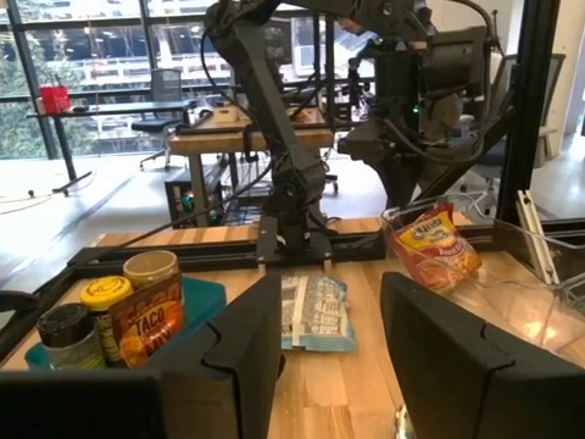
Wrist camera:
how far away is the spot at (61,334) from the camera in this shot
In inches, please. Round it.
14

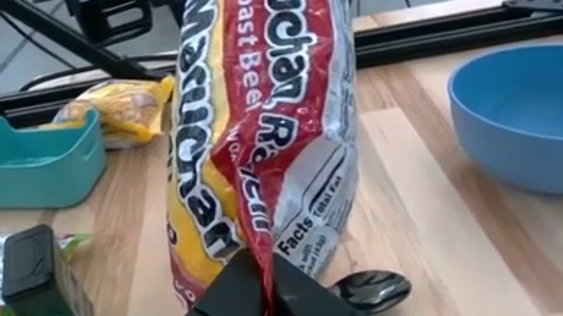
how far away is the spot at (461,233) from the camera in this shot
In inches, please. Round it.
14

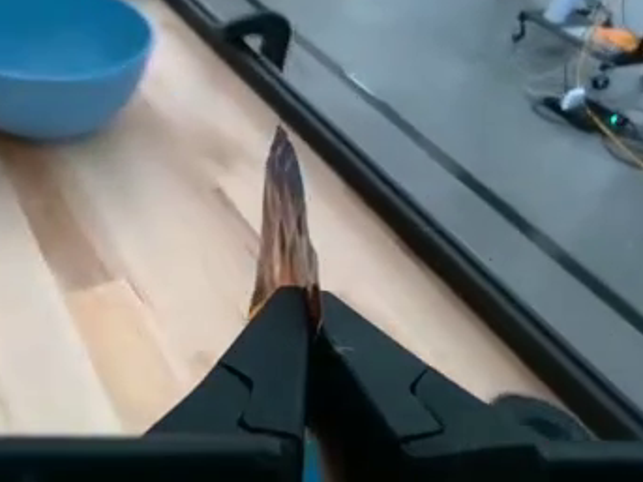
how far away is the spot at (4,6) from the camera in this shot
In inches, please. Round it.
17

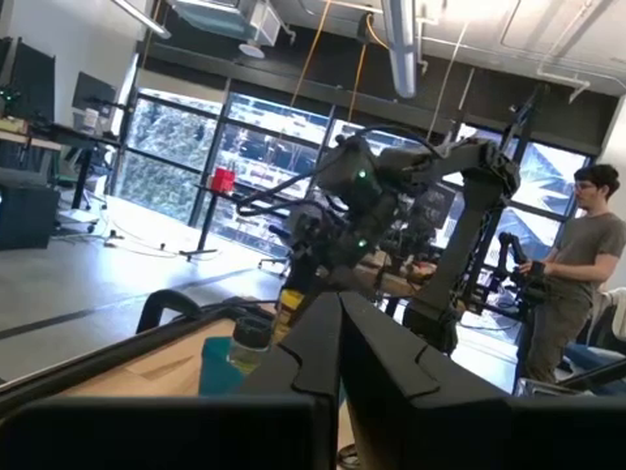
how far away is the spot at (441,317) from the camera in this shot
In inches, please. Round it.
27

